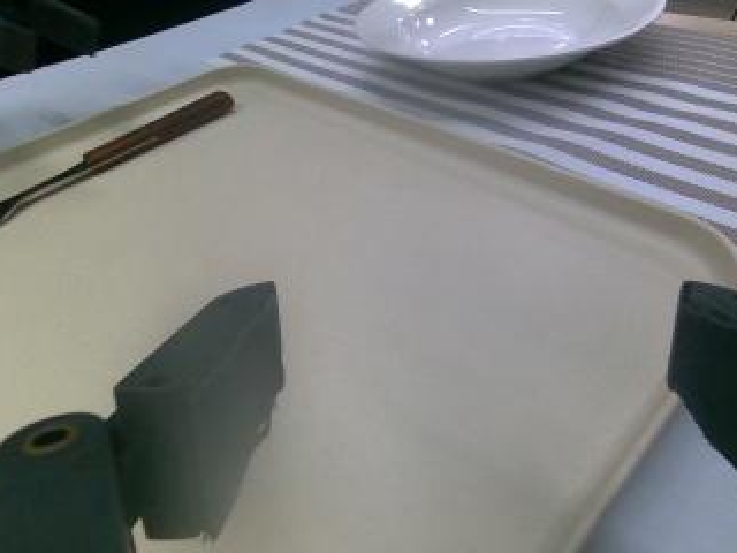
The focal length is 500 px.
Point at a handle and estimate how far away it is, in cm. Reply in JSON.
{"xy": [215, 104], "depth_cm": 33.1}
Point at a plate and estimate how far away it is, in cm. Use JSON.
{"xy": [473, 40], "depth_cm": 38.1}
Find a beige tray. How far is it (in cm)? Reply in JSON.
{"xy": [480, 275], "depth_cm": 19.9}
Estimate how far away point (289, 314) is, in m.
0.195
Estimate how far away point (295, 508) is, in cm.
13.9
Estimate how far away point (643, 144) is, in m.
0.262
